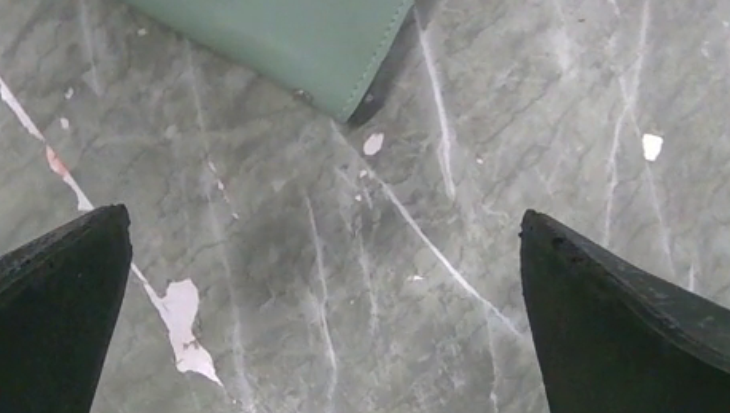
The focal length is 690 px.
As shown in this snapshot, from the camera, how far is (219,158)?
216mm

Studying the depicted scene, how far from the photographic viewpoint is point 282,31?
0.204 meters

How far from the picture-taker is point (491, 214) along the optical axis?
240 millimetres

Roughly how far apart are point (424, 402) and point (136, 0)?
0.517ft

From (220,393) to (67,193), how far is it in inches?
3.03

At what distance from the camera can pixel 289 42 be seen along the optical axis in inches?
8.06

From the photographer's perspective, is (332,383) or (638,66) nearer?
(332,383)

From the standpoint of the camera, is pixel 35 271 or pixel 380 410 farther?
pixel 380 410

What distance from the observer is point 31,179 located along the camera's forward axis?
0.203 metres

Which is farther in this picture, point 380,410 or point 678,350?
point 380,410

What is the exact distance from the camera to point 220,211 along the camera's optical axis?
21.7 cm

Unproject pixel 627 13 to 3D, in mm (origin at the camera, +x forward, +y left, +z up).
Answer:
(252, -98, 72)

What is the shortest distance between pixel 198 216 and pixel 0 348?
12.0 centimetres

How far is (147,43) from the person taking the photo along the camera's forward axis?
210mm

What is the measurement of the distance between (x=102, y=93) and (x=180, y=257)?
5.6 cm

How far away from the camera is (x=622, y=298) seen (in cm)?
9.7

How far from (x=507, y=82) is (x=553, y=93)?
1.8cm

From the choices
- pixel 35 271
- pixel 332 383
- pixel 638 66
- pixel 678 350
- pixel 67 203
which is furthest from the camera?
pixel 638 66

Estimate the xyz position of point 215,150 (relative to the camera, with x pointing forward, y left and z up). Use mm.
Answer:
(216, 47, 18)

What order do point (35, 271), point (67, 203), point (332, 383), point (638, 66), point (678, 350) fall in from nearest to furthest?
point (678, 350) < point (35, 271) < point (67, 203) < point (332, 383) < point (638, 66)

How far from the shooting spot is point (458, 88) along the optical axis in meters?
0.236

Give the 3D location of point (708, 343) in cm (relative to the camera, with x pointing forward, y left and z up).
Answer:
(8.1, -3.9, -1.5)

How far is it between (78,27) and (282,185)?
0.261ft
